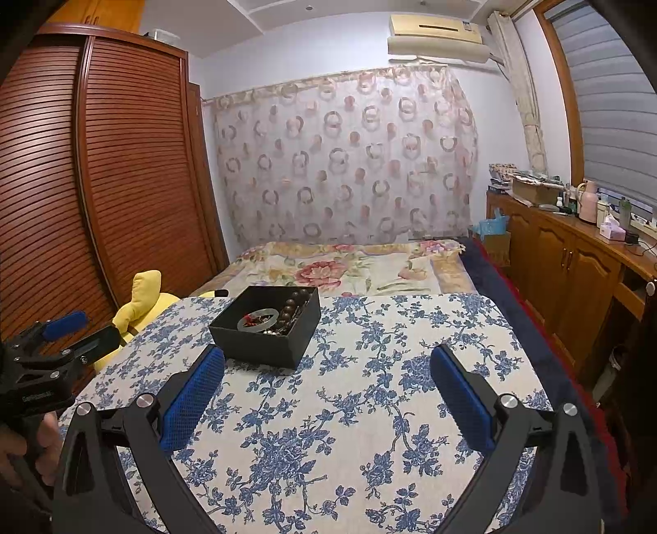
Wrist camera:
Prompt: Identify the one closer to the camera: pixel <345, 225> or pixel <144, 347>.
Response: pixel <144, 347>

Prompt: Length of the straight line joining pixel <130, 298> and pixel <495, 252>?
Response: about 216 cm

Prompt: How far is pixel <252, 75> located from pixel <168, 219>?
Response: about 169 cm

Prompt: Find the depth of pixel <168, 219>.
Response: about 103 cm

